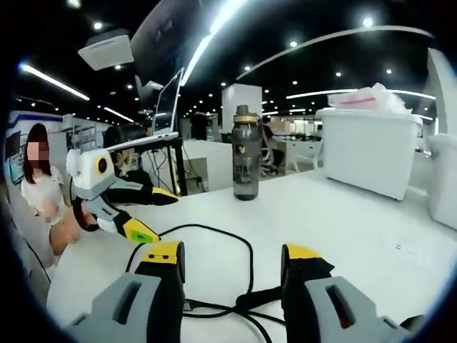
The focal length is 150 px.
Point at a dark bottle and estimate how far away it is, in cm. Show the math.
Location: (246, 133)
Edge pixels: (246, 106), (246, 200)
Size in pixels = 200 - 106 = 94 px
True size ≈ 24.3 cm
Depth = focal length * true size / size in pixels = 150 * 24.3 / 94 = 38.8 cm
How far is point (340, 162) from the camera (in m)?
0.465
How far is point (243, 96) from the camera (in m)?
4.539
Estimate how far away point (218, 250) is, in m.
0.217
